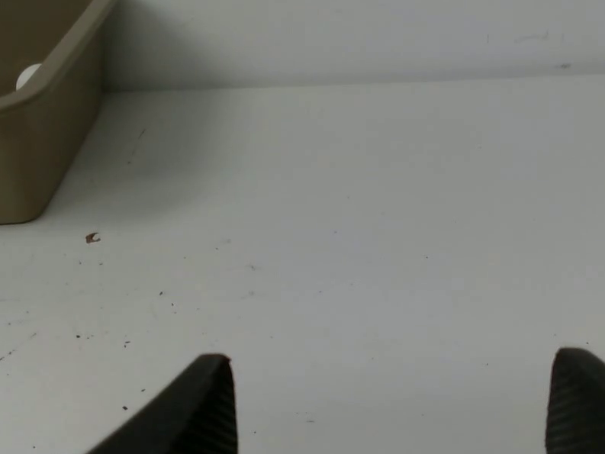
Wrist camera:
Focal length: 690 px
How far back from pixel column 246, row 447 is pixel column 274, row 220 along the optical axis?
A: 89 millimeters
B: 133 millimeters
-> B: 133 millimeters
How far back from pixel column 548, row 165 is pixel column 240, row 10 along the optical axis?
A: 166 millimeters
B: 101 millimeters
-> B: 101 millimeters
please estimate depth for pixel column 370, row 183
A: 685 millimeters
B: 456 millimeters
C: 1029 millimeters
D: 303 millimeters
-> B: 456 millimeters
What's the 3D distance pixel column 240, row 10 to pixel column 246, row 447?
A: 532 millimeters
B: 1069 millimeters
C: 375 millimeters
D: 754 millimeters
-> C: 375 millimeters
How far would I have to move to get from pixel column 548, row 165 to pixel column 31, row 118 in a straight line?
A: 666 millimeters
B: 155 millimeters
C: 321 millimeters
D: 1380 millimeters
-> C: 321 millimeters
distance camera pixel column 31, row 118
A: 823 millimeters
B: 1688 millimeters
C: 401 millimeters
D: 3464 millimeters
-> C: 401 millimeters
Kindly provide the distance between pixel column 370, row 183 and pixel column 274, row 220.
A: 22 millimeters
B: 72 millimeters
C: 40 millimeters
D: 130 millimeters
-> B: 72 millimeters
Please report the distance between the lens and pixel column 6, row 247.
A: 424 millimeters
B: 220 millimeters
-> A: 424 millimeters
